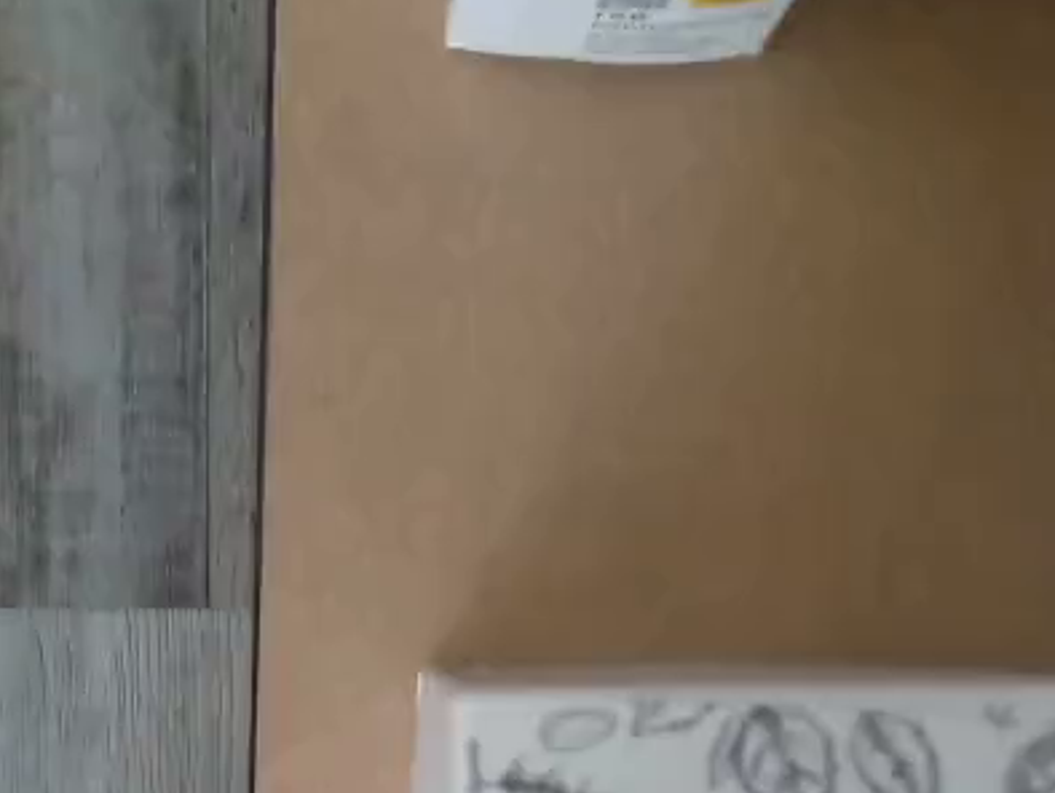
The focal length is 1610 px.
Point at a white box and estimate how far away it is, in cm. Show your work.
Location: (544, 12)
Endpoints: (451, 14), (783, 14)
Apparent size = 783 − 451 = 332 px
True size ≈ 5.6 cm
Distance from the camera = focal length × true size / apparent size = 1610 × 5.6 / 332 = 27.2 cm
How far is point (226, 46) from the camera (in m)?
0.374
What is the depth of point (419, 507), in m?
0.298
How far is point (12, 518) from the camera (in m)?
0.372
